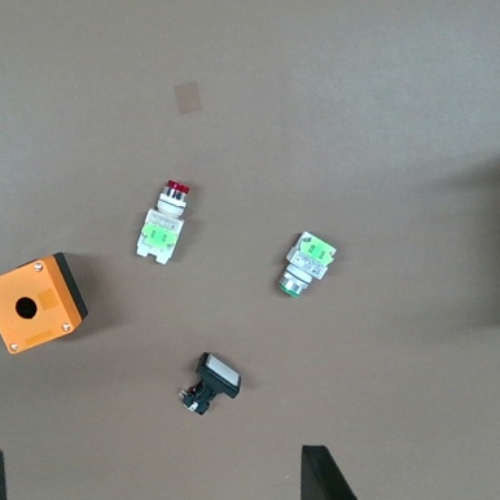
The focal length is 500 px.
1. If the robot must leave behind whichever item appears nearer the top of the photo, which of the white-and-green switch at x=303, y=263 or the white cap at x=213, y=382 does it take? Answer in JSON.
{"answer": "the white cap"}
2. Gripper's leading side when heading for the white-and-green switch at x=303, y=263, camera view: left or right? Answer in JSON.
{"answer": "right"}
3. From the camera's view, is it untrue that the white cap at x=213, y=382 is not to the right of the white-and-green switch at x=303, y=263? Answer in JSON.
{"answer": "no"}
